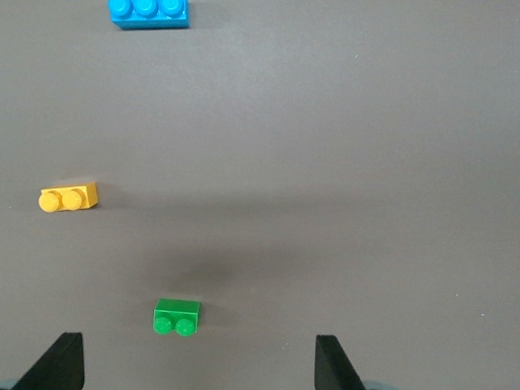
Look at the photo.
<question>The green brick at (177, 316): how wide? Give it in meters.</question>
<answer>0.065 m</answer>
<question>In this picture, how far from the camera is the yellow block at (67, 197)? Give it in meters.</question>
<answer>0.517 m</answer>
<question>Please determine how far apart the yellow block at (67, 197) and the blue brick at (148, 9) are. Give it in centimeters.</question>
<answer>25.9 cm</answer>
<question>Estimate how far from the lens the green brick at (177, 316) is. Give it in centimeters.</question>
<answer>55.9 cm</answer>
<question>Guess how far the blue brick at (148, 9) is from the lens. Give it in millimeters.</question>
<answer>475 mm</answer>
